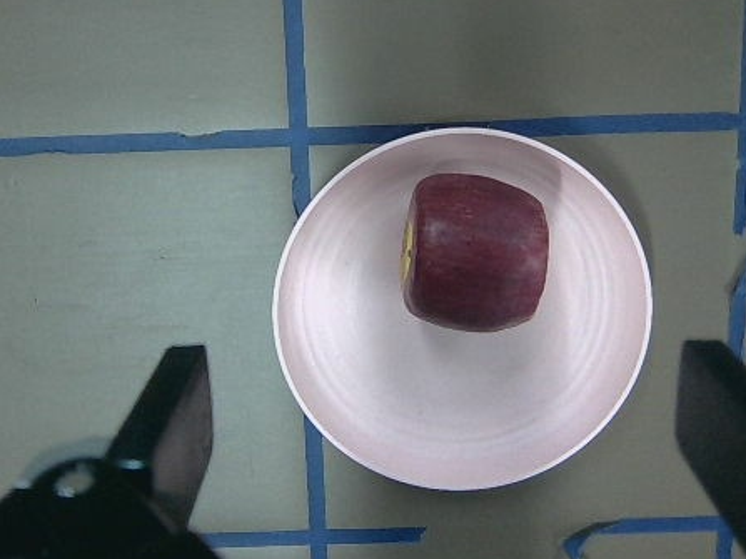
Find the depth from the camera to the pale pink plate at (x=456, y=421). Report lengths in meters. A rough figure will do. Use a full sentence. Seen from the camera, the pale pink plate at (x=456, y=421) lies at a depth of 0.44 meters.
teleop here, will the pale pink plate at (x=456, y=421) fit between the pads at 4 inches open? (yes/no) No
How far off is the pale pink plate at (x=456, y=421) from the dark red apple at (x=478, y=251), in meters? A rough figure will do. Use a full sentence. Between the dark red apple at (x=478, y=251) and the pale pink plate at (x=456, y=421), the distance is 0.14 meters.
